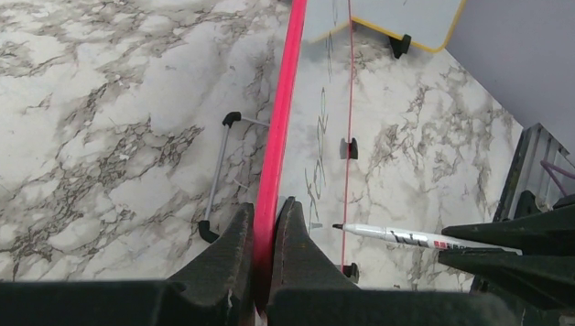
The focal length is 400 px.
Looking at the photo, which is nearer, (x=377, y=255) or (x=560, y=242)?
(x=560, y=242)

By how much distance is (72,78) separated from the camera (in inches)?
15.15

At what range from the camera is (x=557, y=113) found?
0.780 meters

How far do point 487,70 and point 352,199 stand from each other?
0.513m

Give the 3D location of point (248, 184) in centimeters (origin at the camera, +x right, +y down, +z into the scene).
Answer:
(-4.1, 2.3, 42.2)

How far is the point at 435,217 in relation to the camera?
0.544 m

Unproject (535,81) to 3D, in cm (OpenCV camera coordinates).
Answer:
(48.6, -16.1, 76.8)

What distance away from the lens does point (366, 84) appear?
607mm

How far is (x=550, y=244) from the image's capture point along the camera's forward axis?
0.815ft

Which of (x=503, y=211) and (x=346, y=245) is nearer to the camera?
(x=346, y=245)

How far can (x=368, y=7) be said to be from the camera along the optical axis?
0.625 m

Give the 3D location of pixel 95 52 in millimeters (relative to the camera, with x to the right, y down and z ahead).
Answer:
(-200, -115, 410)

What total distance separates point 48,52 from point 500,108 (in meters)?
0.767

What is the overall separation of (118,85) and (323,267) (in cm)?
37.9

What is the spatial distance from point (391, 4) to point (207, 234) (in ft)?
1.574

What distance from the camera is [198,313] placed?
0.046 m

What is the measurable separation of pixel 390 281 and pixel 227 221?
0.206 meters

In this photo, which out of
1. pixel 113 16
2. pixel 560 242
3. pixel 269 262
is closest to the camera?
pixel 269 262

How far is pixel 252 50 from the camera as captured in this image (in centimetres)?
51.8

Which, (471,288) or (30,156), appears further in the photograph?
(471,288)

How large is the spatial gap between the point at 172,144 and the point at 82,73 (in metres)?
0.112

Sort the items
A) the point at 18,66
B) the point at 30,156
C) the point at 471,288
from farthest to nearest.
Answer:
1. the point at 471,288
2. the point at 18,66
3. the point at 30,156

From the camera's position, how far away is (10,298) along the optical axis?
0.113 ft
